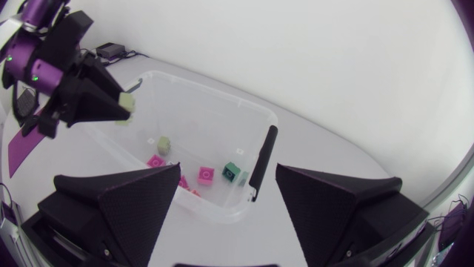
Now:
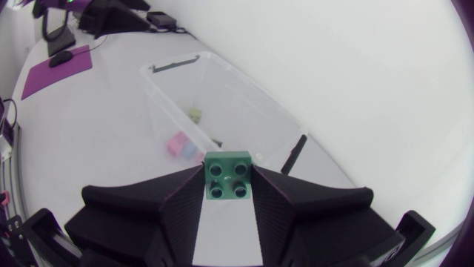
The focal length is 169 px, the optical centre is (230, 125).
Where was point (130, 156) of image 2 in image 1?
hidden
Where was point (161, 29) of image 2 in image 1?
[113, 59]
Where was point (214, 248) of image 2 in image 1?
[224, 262]
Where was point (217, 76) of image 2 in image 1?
[167, 92]
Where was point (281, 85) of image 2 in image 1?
[243, 73]
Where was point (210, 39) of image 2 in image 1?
[161, 53]
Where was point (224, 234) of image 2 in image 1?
[230, 246]
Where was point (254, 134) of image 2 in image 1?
[224, 137]
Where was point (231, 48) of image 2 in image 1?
[183, 54]
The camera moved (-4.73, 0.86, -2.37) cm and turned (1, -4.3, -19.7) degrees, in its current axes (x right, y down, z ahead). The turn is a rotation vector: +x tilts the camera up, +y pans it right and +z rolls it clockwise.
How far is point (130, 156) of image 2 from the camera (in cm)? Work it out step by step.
In image 1: hidden, so can't triangulate
Estimated depth: about 31.5 cm
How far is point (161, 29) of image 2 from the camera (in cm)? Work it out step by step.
In image 1: (113, 59)
Lens distortion: too large to triangulate
Estimated depth: about 80.0 cm
